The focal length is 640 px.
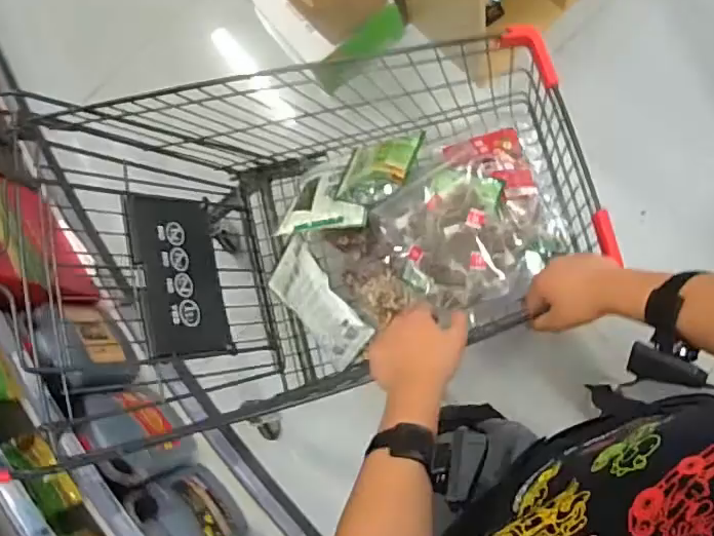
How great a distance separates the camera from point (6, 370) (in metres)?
0.982

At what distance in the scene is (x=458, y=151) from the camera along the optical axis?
860mm

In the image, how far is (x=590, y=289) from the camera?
561 mm

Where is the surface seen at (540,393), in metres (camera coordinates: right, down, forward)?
(0.418, 0.305, 1.425)

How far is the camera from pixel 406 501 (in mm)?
475

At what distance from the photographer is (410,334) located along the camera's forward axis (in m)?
0.631

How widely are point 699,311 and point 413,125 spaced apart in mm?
589

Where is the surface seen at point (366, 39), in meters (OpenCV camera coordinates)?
(0.019, -0.507, 1.347)

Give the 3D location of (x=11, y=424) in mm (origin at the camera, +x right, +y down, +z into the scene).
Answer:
(-579, 294, 942)

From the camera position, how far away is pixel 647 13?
133.6cm

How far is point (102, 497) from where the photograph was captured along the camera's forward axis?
37.65 inches

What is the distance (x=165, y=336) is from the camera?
833mm

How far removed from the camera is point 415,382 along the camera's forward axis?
58.9 centimetres
